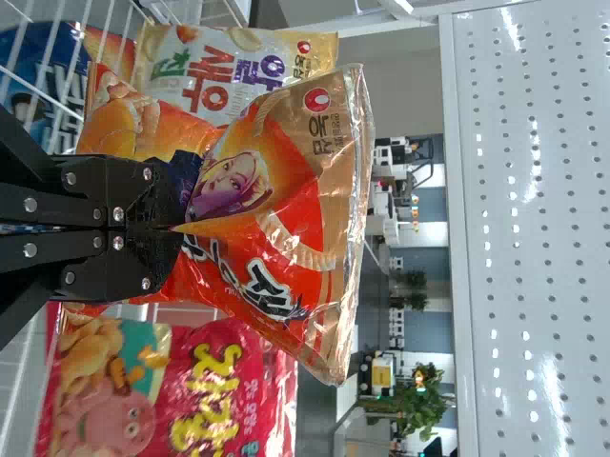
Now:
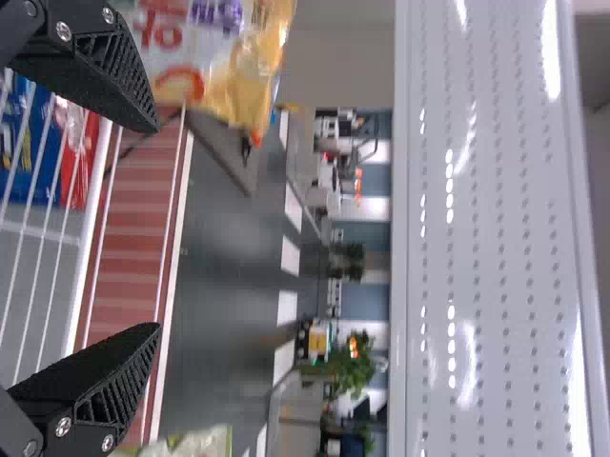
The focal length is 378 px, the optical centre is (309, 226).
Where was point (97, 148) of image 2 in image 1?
hidden
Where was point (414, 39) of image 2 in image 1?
[462, 61]
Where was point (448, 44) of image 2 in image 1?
[500, 62]
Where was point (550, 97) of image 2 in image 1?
out of view
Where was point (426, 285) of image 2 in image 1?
[494, 323]
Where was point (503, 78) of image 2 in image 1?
[568, 92]
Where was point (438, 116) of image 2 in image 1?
[495, 139]
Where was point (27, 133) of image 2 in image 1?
hidden
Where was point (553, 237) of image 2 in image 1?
out of view
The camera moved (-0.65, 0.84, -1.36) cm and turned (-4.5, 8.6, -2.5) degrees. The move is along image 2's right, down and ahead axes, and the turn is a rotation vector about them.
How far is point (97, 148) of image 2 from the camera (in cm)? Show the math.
Match in image 1: hidden, so can't triangulate
Estimated depth ≈ 44.4 cm
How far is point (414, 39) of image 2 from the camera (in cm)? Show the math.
Match in image 1: (462, 61)
Lens distortion: small
Without the rotation = (462, 61) rotated by (4.5, -8.6, 2.5) degrees = (411, 39)
Parallax in x = 411 - 414 = -3 px, too small to triangulate
Estimated depth ≈ 42.6 cm
